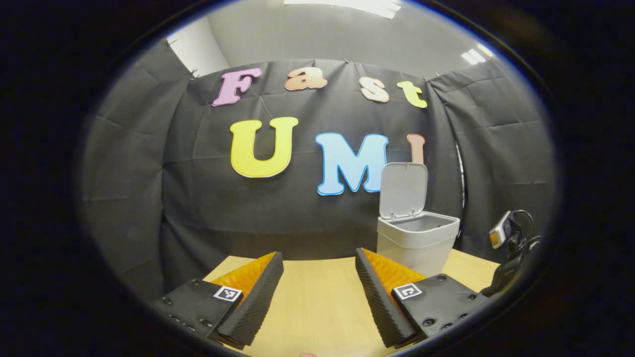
Q: How far back from the lens is pixel (x=426, y=207)? I need it in centimetres.
A: 81.8
Q: Depth of pixel (x=216, y=203) from the viewer? I need it in centimetres.
A: 68.1
Q: Who is nearer to the camera, pixel (x=396, y=239) or pixel (x=199, y=199)?
A: pixel (x=396, y=239)
Q: How far off is pixel (x=326, y=207) from whoever took this picture? I need it in centimetres.
A: 75.4
Q: How far back from the lens is pixel (x=311, y=146)? I need it in centimetres.
A: 74.0
Q: How far is pixel (x=275, y=187) from where the picture was taken? I need it in centimetres.
A: 71.8
